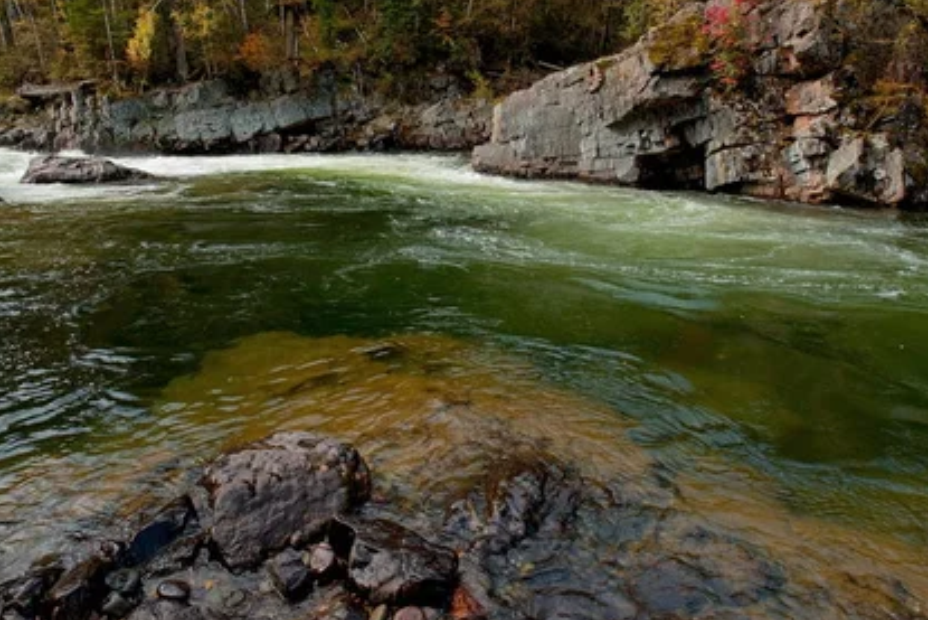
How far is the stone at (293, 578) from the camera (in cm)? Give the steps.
Opposite edges: (281, 552), (301, 598)
Actual size ≈ 27.8 cm
Size in pixels = √((301 − 281)² + (598 − 552)²) = 50 px
Focal length ≈ 600 px
Distance from the camera = focal length × actual size ÷ size in pixels = 600 × 27.8 ÷ 50 = 333.6 cm
